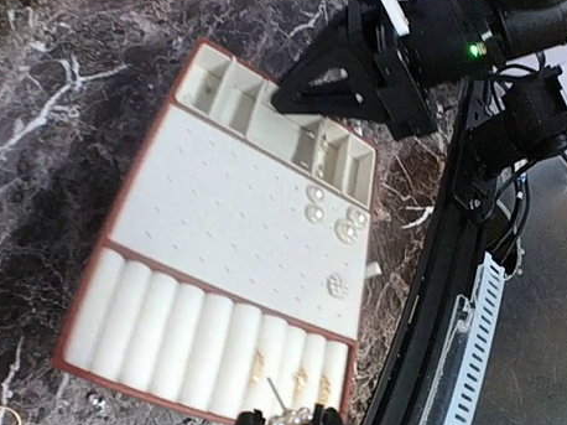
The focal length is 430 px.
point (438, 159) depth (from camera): 456 mm
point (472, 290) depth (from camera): 411 mm
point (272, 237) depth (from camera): 230 mm
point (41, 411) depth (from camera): 208 mm
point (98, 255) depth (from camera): 176 mm
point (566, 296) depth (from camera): 503 mm
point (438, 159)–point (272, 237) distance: 298 mm
